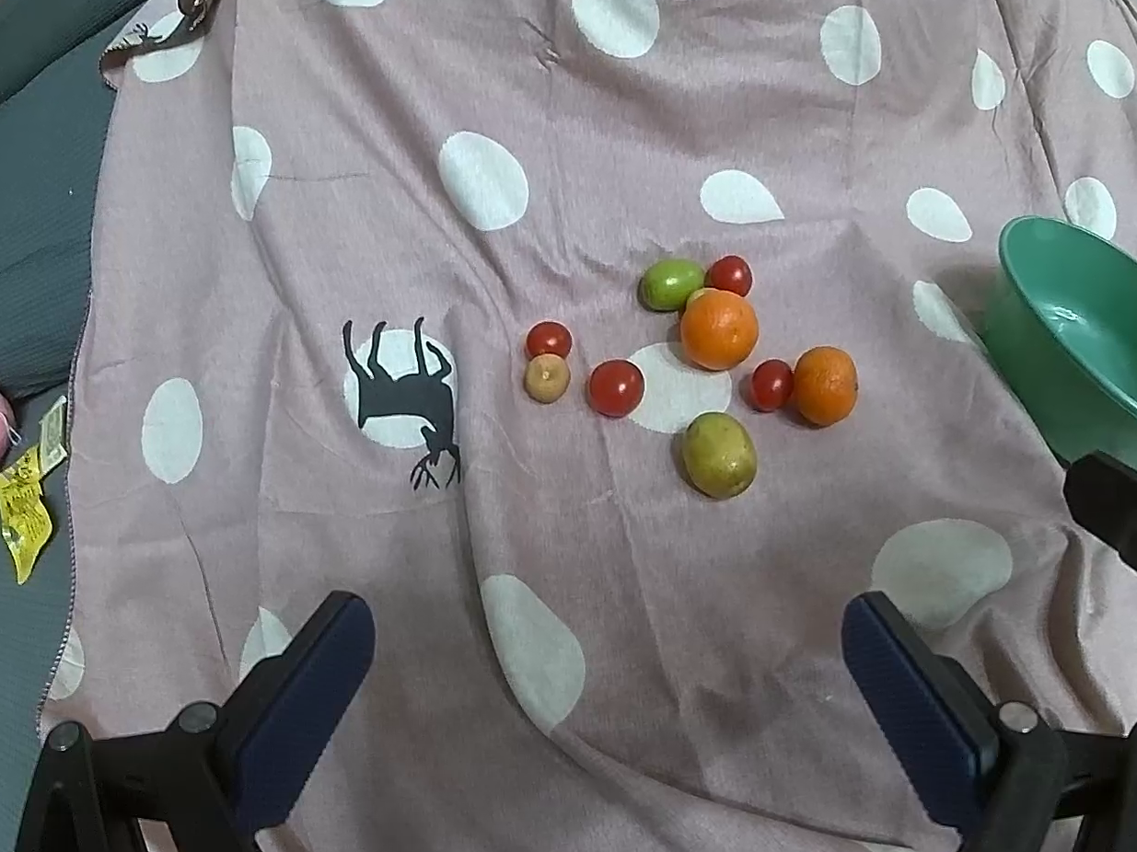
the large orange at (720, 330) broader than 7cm No
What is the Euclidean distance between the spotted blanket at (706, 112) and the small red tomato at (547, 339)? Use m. Around 0.21m
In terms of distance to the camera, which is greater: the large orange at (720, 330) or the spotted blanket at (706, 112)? The spotted blanket
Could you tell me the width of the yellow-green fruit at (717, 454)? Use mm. Around 36mm
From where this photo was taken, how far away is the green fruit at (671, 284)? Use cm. Around 35cm
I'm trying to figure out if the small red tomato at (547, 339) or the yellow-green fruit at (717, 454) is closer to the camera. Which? The yellow-green fruit
